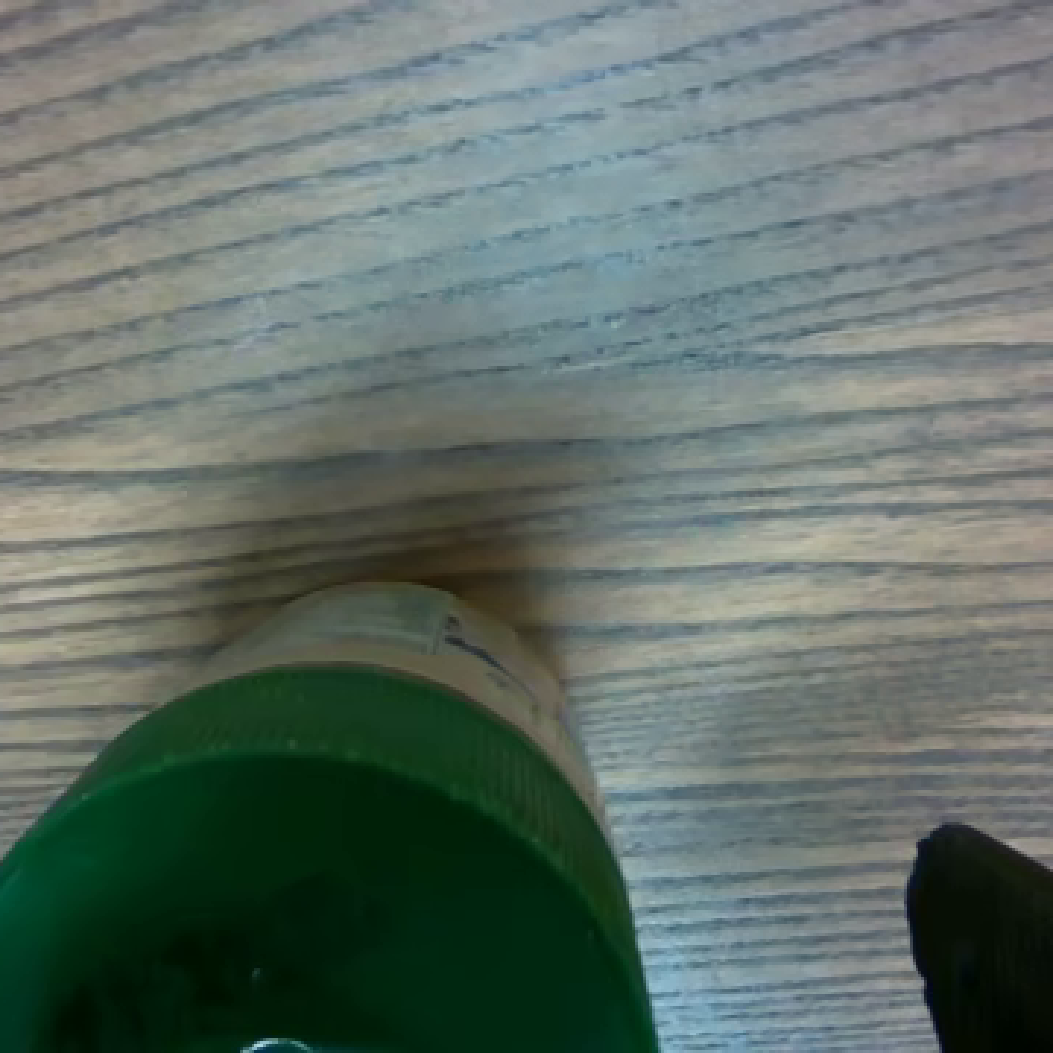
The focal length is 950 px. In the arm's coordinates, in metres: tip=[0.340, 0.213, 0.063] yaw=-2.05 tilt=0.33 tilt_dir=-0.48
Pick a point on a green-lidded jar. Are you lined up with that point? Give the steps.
Green-lidded jar: pixel (296, 876)
Going straight down, the gripper lands at: (454, 870)
Gap right in the image ~ -0.012 m
Gap up in the image ~ 0.011 m
Image right, in the arm's axes = (cos(yaw), sin(yaw)) = (cos(-2.05), sin(-2.05)) = (-0.461, -0.887)
Image up, in the arm's axes = (-sin(yaw), cos(yaw)) = (0.887, -0.461)
Move = gap right * image right + gap up * image up = -0.012 * (-0.461, -0.887) + 0.011 * (0.887, -0.461) = (0.015, 0.006) m
Target = tip + move = (0.340, 0.213) + (0.015, 0.006) = (0.355, 0.219) m
Length of the move = sqrt(0.015**2 + 0.006**2) = 0.016 m
Lined up (within 0.02 m)? 0.016 < 0.02, so yes
